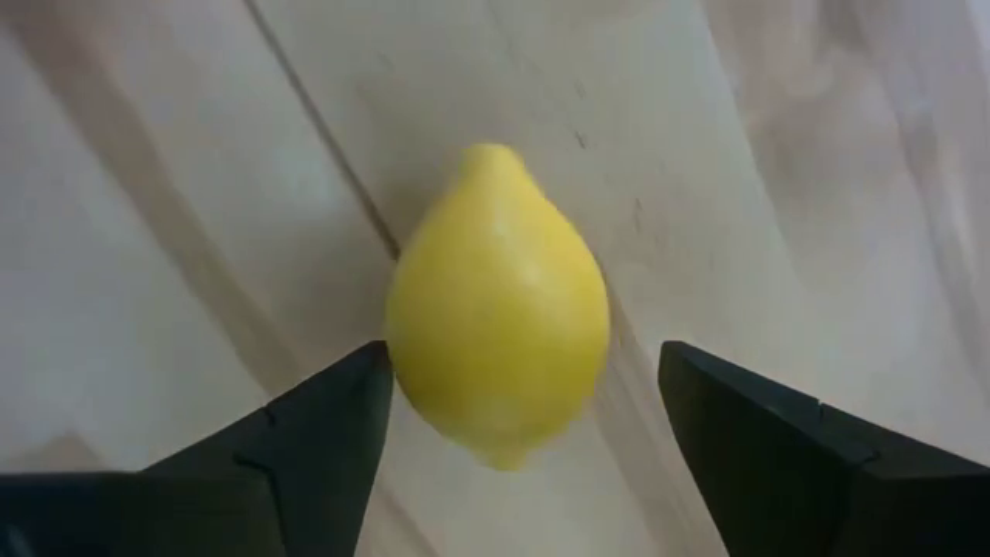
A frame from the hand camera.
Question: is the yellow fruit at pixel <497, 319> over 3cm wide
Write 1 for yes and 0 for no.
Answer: 1

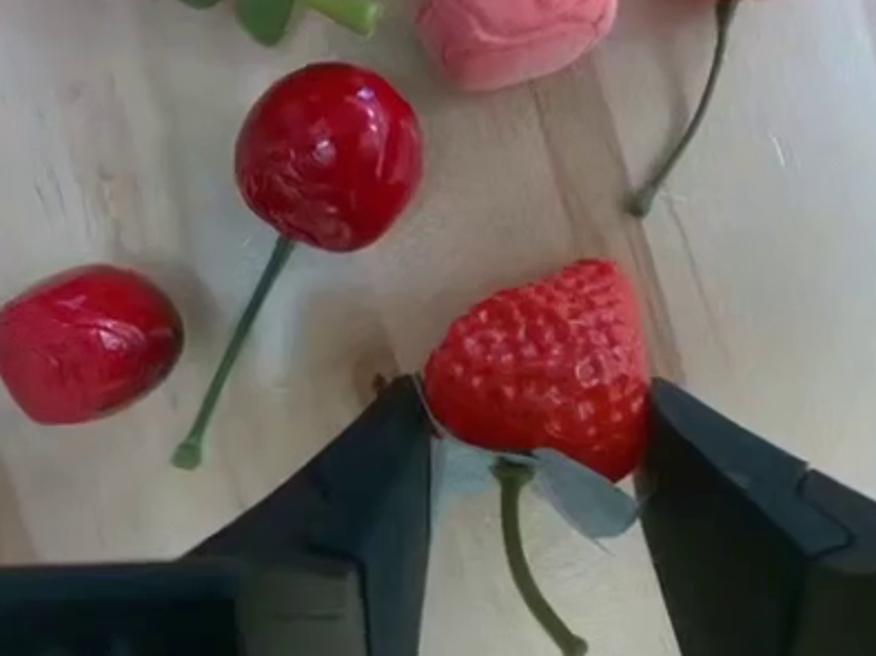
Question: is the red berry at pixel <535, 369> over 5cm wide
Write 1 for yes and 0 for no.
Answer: 0

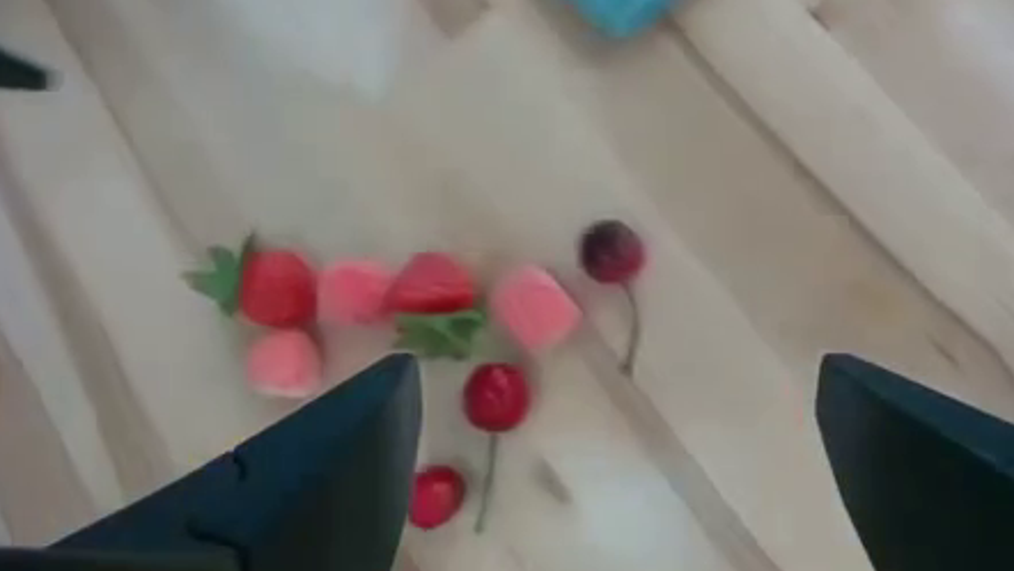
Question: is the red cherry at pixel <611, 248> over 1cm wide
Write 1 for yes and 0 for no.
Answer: 1

